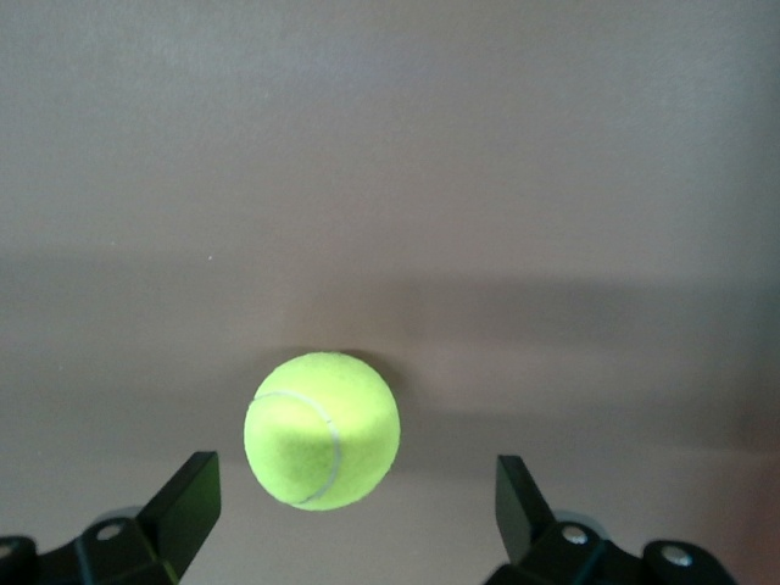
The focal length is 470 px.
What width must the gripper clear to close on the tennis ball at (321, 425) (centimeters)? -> 6.2 cm
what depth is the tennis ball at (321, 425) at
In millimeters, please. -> 173 mm
